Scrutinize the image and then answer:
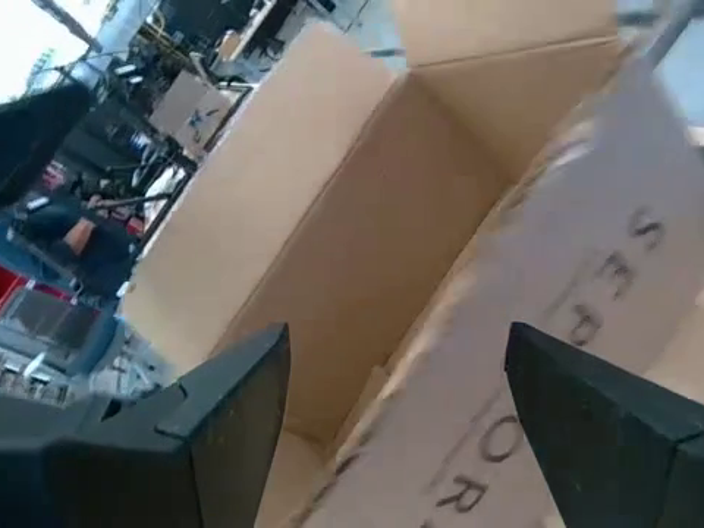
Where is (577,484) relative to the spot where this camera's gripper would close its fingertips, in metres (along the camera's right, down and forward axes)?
(0.026, 0.018, -0.031)

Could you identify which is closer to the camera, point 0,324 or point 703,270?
point 703,270

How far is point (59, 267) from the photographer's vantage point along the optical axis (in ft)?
6.404

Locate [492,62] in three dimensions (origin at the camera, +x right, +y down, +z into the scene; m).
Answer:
(0.073, -0.105, 0.245)

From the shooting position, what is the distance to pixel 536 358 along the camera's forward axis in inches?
3.55

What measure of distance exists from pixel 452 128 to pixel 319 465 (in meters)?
0.269

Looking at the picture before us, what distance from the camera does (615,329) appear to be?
208mm

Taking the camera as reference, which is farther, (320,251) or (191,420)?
(320,251)

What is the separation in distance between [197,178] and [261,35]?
14.823ft

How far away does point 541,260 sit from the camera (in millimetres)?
178

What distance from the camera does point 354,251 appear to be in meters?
0.336

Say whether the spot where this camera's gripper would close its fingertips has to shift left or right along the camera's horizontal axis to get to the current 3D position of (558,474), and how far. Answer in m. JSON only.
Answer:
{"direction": "right", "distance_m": 0.025}

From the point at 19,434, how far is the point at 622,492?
1.430ft

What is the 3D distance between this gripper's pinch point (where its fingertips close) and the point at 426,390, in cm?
7.2

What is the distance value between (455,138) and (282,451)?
25.7 centimetres

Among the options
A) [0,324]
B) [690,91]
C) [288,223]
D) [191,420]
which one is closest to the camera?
[191,420]

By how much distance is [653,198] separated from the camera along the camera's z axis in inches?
7.64

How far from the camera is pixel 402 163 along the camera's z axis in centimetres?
33.2

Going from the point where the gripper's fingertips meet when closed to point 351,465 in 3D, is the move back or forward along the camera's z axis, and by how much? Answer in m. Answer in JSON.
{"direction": "forward", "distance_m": 0.061}

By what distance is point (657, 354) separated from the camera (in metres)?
0.226

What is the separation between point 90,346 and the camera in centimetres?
298.0

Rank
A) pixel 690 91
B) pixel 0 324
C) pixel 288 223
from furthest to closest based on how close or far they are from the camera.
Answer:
pixel 0 324 → pixel 690 91 → pixel 288 223

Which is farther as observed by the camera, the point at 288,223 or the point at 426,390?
the point at 288,223

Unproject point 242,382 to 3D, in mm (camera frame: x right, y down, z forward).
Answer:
(-17, 18, 73)

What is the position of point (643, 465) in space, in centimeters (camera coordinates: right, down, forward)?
(3.9, 2.7, 6.3)

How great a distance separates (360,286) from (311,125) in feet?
0.386

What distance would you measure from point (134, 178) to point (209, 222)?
7.879 feet
